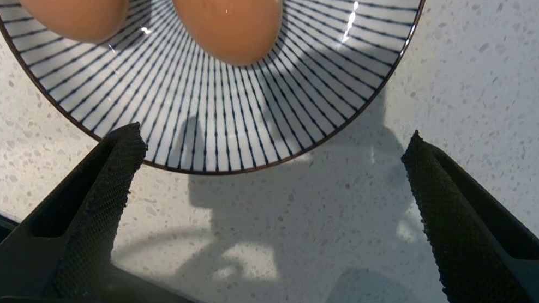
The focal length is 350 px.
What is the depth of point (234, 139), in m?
0.183
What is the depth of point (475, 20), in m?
0.189
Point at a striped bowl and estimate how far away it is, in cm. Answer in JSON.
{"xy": [232, 118], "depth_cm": 18.6}
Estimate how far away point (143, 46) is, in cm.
17.5
